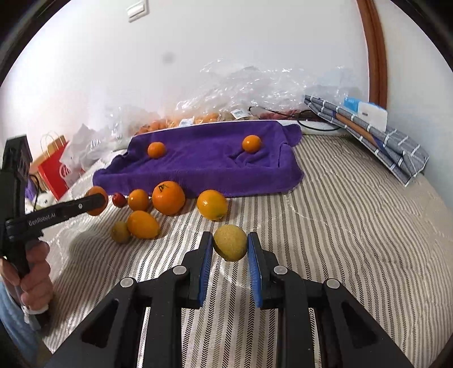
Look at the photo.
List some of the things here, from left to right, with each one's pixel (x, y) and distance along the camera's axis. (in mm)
1. small red fruit: [119, 200], 236 mm
2. purple towel: [200, 158], 314 mm

